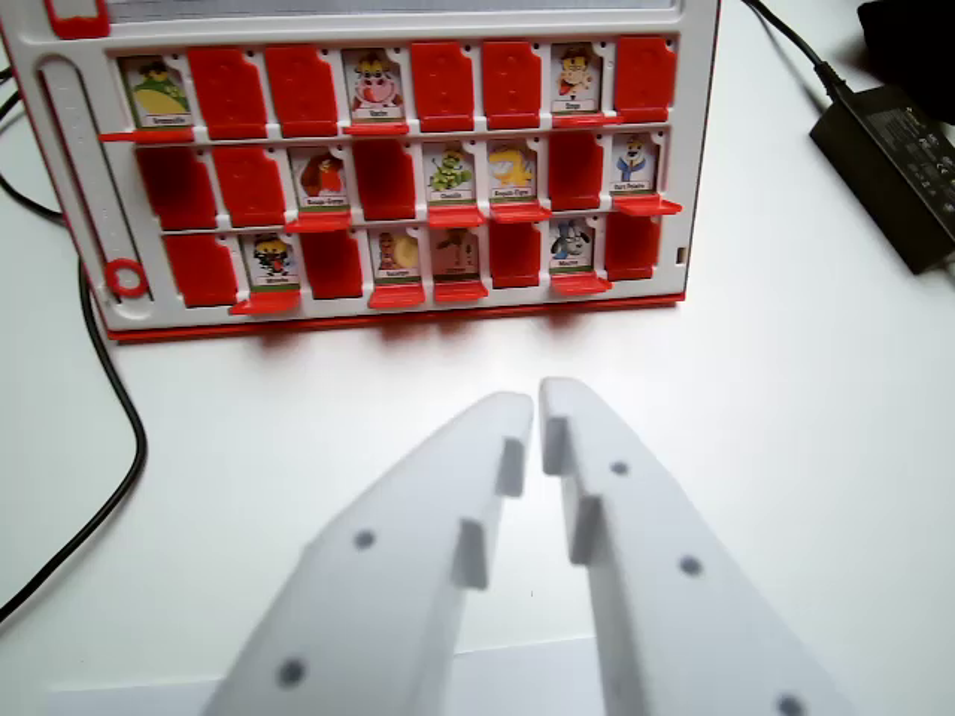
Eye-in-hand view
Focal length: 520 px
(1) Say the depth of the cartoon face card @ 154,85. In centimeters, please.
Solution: Looks like 22.3 cm.
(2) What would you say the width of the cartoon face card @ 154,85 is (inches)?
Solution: Roughly 1.0 in.
